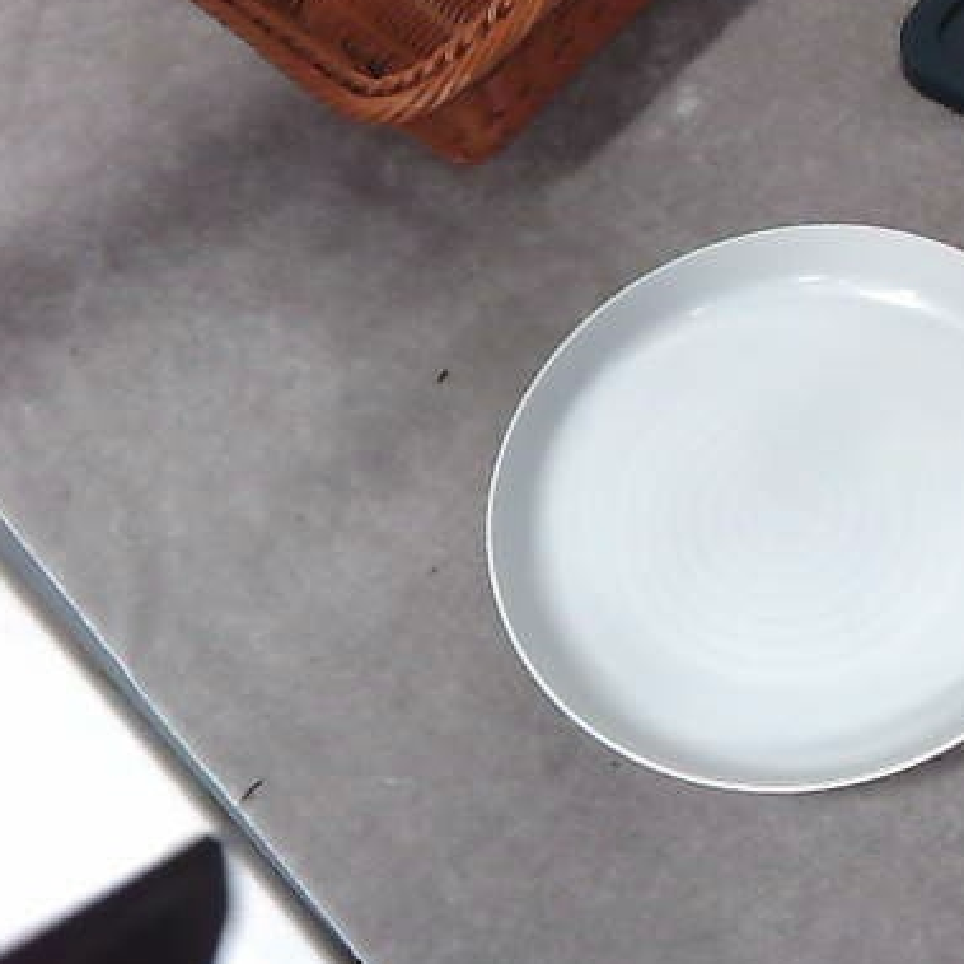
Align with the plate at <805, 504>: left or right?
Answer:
Right.
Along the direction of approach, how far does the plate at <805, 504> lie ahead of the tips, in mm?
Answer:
232 mm.
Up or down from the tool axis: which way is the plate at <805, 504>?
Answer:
Down.
